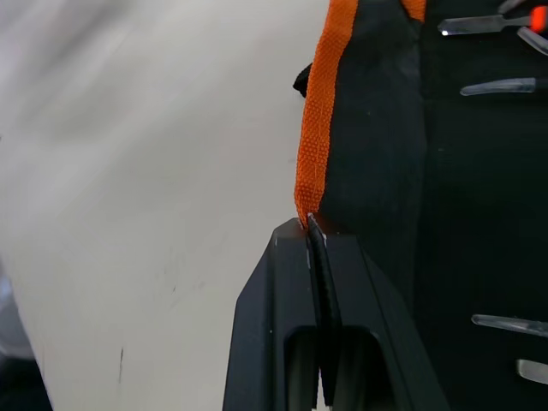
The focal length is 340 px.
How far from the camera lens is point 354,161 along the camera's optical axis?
4.94 inches

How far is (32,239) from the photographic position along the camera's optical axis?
210 millimetres

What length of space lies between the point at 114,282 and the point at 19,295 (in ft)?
0.212

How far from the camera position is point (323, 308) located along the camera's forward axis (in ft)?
0.217

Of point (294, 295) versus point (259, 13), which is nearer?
point (294, 295)

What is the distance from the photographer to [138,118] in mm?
212

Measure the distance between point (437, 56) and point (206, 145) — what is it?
0.405 feet

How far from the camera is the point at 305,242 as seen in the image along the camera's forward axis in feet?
0.245

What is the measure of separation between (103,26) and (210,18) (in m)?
0.090

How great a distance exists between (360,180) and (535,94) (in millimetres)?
85

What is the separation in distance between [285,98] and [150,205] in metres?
0.097

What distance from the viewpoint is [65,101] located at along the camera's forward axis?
23.5 cm

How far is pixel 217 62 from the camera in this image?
20.5 centimetres

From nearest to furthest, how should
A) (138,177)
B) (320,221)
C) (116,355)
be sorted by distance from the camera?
(320,221) < (116,355) < (138,177)

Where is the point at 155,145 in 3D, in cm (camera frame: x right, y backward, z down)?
(-7.1, -20.2, -3.5)

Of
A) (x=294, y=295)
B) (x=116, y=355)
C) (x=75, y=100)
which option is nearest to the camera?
(x=294, y=295)

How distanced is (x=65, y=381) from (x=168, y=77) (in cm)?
18.4

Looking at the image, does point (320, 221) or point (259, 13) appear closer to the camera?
point (320, 221)

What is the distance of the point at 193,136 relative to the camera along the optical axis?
19.5 centimetres

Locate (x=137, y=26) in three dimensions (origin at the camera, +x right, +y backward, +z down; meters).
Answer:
(-0.097, -0.236, -0.125)

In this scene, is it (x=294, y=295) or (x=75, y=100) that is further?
(x=75, y=100)

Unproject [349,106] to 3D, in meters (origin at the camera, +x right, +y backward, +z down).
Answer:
(0.030, -0.133, -0.038)

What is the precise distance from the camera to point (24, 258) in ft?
0.680
